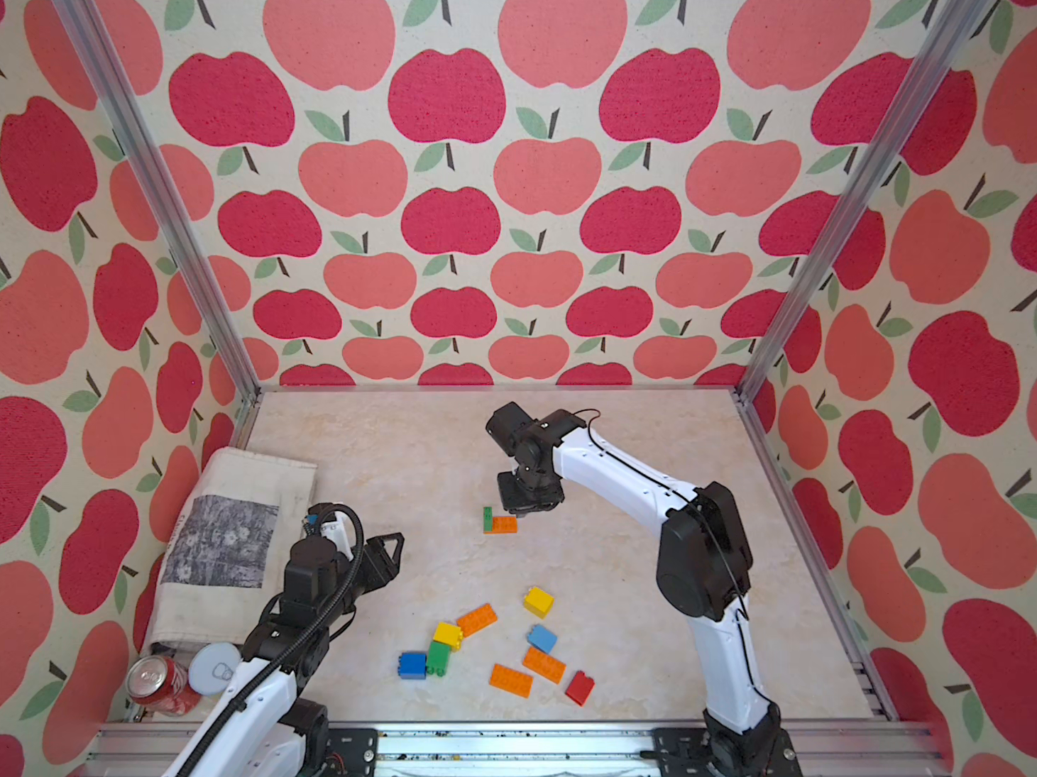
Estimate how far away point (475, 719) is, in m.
0.79
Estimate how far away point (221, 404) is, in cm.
116.9
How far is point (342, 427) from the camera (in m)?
1.17
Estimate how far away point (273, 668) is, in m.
0.56
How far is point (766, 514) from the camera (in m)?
1.02
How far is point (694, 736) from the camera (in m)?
0.76
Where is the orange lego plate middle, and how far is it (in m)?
(536, 660), 0.834 m
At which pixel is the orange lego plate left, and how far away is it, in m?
(480, 619), 0.880 m
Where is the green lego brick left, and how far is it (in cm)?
(438, 658), 82.4 cm
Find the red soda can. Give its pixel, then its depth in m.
(172, 683), 0.730 m
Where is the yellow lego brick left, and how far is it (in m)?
(445, 632), 0.847 m
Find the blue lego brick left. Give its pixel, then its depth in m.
(411, 666), 0.813 m
